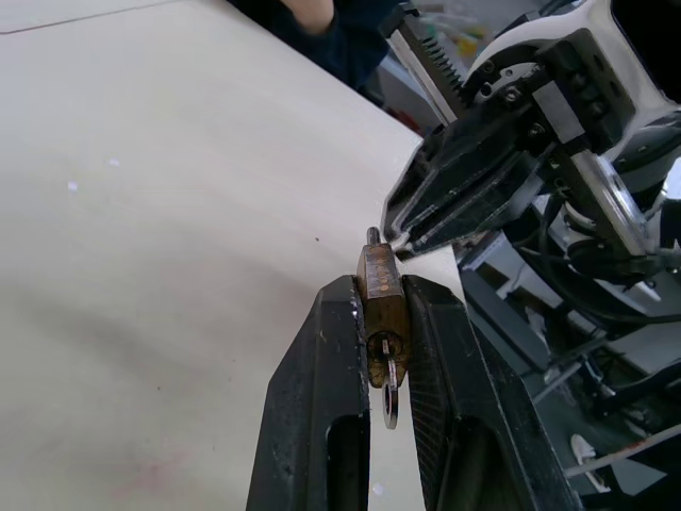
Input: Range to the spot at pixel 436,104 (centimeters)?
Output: 15.3
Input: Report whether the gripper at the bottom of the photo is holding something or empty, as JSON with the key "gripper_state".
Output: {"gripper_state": "holding something"}
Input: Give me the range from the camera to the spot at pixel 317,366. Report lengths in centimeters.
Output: 6.6
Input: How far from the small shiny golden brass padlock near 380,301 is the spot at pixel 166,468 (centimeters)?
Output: 10.2
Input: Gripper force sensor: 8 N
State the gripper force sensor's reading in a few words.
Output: 8 N
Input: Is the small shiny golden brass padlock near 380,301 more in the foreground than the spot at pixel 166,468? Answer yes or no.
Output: yes
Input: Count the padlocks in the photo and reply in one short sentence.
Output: There is one padlock.
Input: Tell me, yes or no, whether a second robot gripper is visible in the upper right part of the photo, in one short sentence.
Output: Yes, a second robot gripper is visible there.
